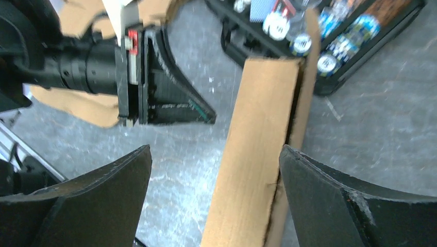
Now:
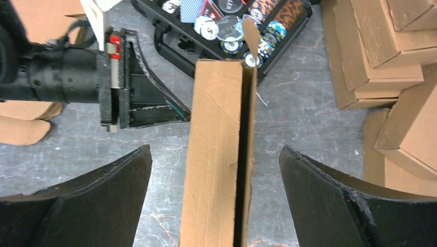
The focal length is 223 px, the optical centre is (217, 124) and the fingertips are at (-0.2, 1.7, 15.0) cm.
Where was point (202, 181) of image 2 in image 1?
[231, 196]
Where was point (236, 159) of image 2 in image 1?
[275, 179]
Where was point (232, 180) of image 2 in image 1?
[267, 203]
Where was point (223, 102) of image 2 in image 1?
[270, 108]
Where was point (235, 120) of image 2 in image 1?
[281, 131]
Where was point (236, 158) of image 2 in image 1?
[275, 178]
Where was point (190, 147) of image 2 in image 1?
[225, 156]
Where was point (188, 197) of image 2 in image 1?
[214, 211]
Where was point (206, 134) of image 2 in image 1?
[244, 144]
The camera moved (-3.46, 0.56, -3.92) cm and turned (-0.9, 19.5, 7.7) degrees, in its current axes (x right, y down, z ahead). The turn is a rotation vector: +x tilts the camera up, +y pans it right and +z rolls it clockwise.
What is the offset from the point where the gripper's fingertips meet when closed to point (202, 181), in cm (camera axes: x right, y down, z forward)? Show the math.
In image 1: (231, 196)
Lens distortion: small
Without the rotation = (231, 196) rotated by (0.9, -19.5, -7.7) degrees = (164, 197)
Disparity in x = 164 - 202 = -38 px
Pixels from centre = 164 - 217 = -53 px
Depth = (focal length * move right - pixels from centre * move ahead) / disparity = (223 * (-3.46) - (-53) * (-3.92)) / (-38) = (-771.58 - 207.76) / (-38) = -979.34 / (-38) = 25.8 cm
Right of the camera = (x - centre x) * depth / focal length = (202 - 217) * 25.8 / 223 = -1.7 cm
Down from the camera = (y - centre y) * depth / focal length = (181 - 124) * 25.8 / 223 = 6.6 cm
From the fingertips = (right, down, depth) - fingertips = (-1.7, 6.6, 25.8) - (-0.2, 1.7, 15.0) = (-1.5, 4.9, 10.8) cm
Between the fingers? no
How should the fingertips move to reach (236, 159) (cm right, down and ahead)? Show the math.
In image 1: (275, 179)
Lens distortion: small
Without the rotation = (275, 179) rotated by (0.9, -19.5, -7.7) degrees = (204, 171)
Disparity in x = 204 - 236 = -32 px
Pixels from centre = 204 - 217 = -13 px
Depth = (focal length * move right - pixels from centre * move ahead) / disparity = (223 * (-3.46) - (-13) * (-3.92)) / (-32) = (-771.58 - 50.96) / (-32) = -822.54 / (-32) = 25.7 cm
Right of the camera = (x - centre x) * depth / focal length = (236 - 217) * 25.7 / 223 = 2.2 cm
Down from the camera = (y - centre y) * depth / focal length = (159 - 124) * 25.7 / 223 = 4.0 cm
From the fingertips = (right, down, depth) - fingertips = (2.2, 4.0, 25.7) - (-0.2, 1.7, 15.0) = (2.4, 2.3, 10.7) cm
Between the fingers? no
